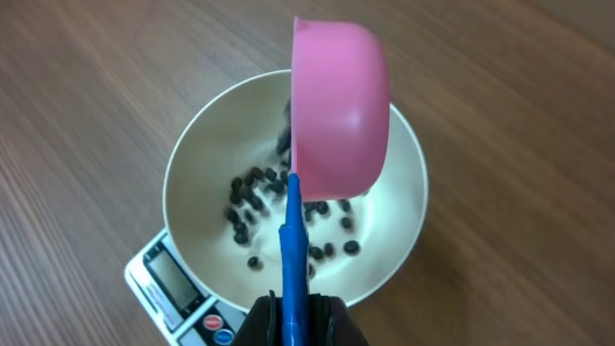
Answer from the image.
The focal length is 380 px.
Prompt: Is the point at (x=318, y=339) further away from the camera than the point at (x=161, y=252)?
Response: No

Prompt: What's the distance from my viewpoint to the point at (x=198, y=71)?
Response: 40.8 centimeters

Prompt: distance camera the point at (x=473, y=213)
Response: 32.1 centimeters

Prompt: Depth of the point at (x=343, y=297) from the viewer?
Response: 23.4 centimeters

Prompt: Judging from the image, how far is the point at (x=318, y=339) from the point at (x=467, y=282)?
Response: 26.1 centimeters

